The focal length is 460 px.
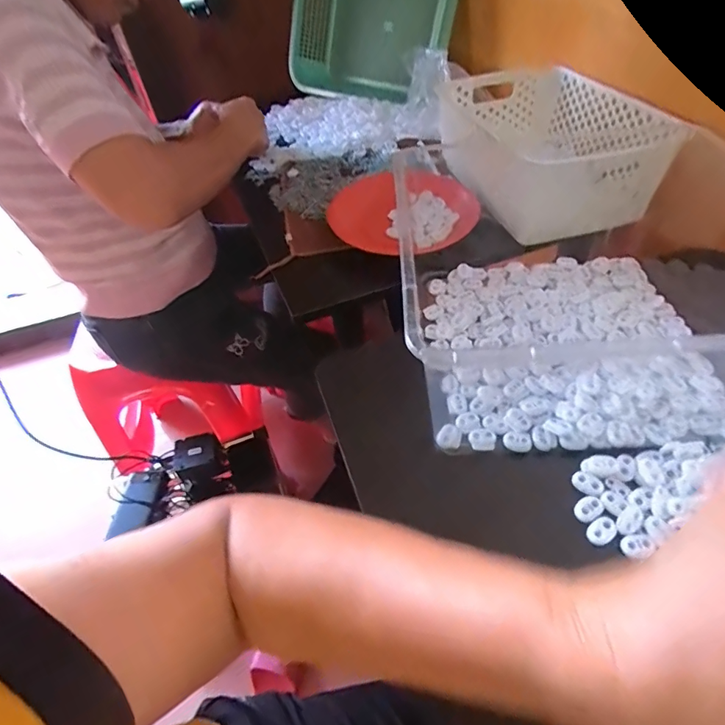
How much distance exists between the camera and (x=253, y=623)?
9.51 inches

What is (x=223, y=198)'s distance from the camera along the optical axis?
938mm

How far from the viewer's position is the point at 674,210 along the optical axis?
24.14 inches

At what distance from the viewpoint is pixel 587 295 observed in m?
0.465

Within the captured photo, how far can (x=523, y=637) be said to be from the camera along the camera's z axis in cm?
16.2

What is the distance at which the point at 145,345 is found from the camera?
2.570ft

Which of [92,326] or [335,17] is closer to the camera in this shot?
[92,326]

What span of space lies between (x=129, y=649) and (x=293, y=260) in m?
0.474

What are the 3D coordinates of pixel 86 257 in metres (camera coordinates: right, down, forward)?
(-0.407, -0.154, 0.671)

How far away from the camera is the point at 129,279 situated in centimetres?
72.8

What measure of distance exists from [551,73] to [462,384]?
1.939ft

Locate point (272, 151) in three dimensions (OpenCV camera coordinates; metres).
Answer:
(-0.167, -0.391, 0.845)

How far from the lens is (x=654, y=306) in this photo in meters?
0.455

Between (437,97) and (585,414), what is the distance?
0.563m

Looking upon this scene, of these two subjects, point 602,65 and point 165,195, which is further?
point 602,65

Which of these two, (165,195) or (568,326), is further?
(165,195)

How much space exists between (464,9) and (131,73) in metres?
0.760

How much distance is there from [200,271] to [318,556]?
690 mm

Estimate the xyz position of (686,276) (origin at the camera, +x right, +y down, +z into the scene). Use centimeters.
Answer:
(36.4, -9.7, 51.2)

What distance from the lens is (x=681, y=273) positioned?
0.515 meters

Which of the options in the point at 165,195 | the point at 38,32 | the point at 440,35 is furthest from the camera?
the point at 440,35

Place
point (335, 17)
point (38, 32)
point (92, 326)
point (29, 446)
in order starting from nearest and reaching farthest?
point (38, 32) → point (92, 326) → point (335, 17) → point (29, 446)

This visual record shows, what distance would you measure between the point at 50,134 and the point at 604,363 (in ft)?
2.021
